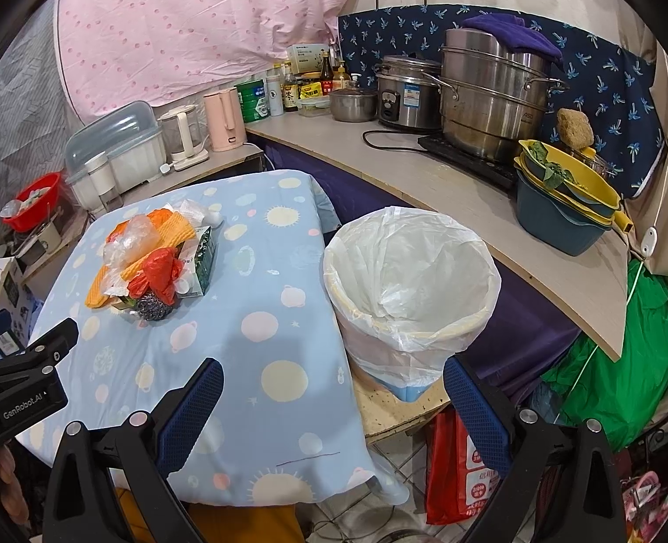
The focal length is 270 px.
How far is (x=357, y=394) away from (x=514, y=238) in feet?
1.34

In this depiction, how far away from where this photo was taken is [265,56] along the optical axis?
0.94m

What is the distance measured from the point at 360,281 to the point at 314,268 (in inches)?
4.12

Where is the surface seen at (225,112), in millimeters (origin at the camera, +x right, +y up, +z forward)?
(-386, 575, 797)

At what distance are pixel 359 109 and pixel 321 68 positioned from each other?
48.4cm

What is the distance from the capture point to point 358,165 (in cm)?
58.4

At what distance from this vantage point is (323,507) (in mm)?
645

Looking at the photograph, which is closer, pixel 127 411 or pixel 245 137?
pixel 127 411

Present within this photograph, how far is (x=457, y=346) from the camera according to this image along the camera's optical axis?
0.31 m

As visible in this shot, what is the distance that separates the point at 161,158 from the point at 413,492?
4.807ft

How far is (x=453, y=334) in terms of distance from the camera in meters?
0.28

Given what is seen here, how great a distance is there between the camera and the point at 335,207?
839 mm

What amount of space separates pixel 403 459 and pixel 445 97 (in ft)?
3.62

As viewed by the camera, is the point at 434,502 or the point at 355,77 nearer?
the point at 434,502

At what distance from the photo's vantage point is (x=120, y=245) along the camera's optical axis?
11.33 inches

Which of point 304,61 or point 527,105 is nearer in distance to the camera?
point 527,105

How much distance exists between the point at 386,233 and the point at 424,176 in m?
0.20

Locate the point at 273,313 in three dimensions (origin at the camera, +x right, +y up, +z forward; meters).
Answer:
(-0.080, -0.055, 0.350)

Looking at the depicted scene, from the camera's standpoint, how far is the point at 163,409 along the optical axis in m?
0.07

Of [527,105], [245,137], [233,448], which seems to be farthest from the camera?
[245,137]

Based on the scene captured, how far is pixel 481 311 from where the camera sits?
30.2 centimetres

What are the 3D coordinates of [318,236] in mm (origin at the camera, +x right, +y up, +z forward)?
(-27, 61, 467)

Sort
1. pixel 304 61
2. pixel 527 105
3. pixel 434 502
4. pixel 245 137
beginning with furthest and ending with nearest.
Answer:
pixel 304 61
pixel 245 137
pixel 434 502
pixel 527 105
